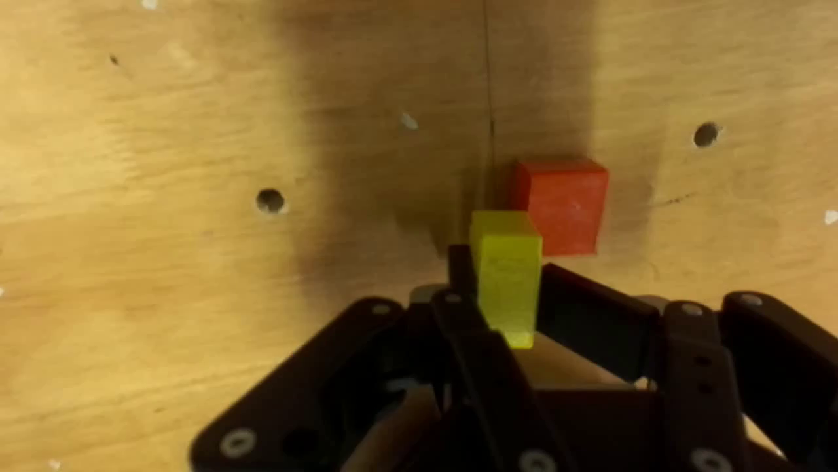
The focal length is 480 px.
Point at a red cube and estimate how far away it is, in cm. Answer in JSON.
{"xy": [568, 212], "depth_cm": 16.3}
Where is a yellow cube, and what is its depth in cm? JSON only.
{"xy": [509, 281], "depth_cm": 14.3}
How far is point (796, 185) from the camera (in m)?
0.192
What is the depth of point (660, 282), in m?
0.205
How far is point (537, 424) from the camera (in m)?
0.075
